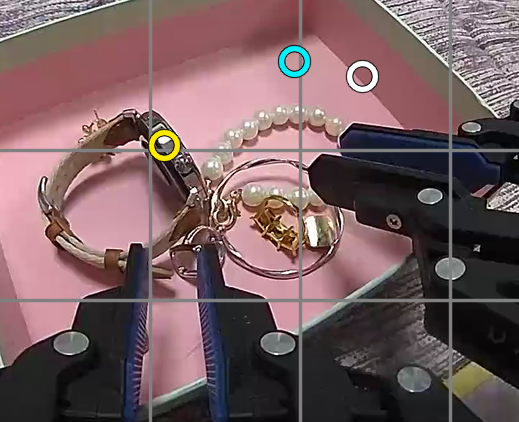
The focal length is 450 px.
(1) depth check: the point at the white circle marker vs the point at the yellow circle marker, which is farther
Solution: point at the white circle marker
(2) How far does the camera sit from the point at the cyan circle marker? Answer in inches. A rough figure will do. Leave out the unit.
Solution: 9
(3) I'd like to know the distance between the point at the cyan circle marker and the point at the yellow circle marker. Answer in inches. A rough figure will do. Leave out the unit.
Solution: 4
